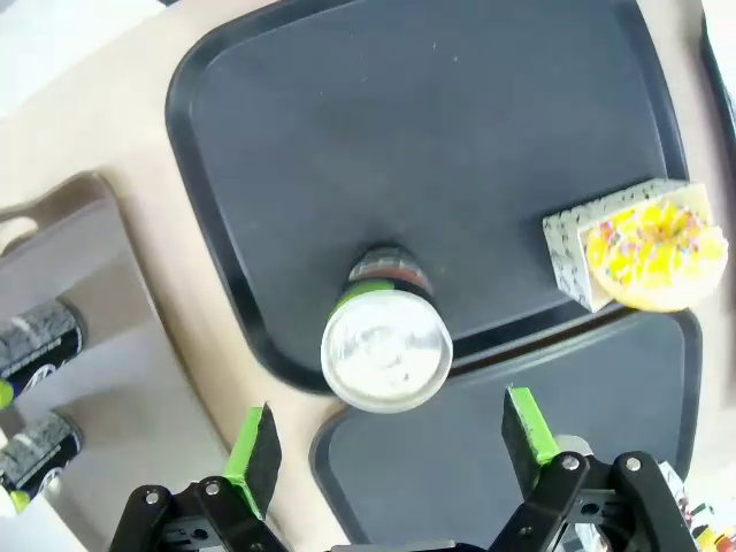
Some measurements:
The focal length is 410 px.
Question: Quick one: the surface at (424,48) or the surface at (360,452), which is farther out from the camera?
Answer: The surface at (360,452).

Question: Tell me if the surface at (383,58) is farther away than the surface at (520,314). Reply YES or NO.
Answer: NO.

Question: What distance separates the surface at (382,240) from the camera in centimetres?
Answer: 26.4 centimeters.

